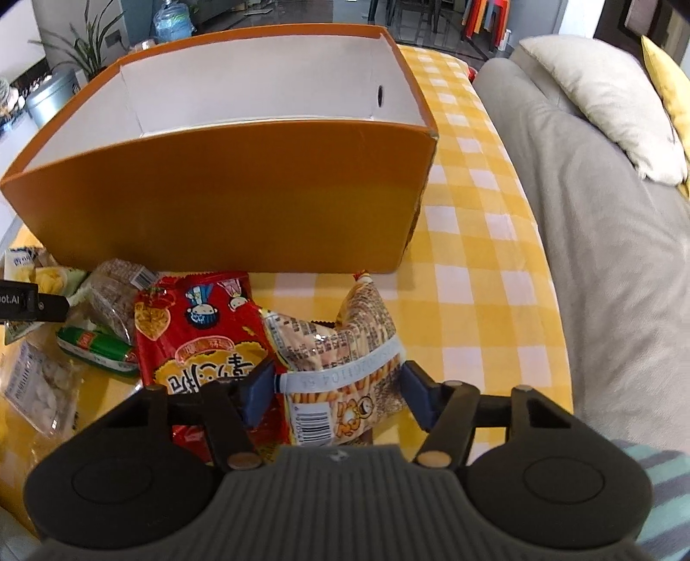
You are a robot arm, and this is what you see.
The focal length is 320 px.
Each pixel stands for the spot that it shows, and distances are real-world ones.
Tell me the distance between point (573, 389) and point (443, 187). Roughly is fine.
~0.31 meters
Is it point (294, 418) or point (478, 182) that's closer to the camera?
Point (294, 418) is in front.
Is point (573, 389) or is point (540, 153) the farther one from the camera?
Point (540, 153) is more distant.
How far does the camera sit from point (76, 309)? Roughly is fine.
Approximately 0.17 meters.
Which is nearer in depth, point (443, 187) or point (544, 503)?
It's point (544, 503).
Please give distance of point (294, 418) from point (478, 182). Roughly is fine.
Best guess: 0.28 meters.
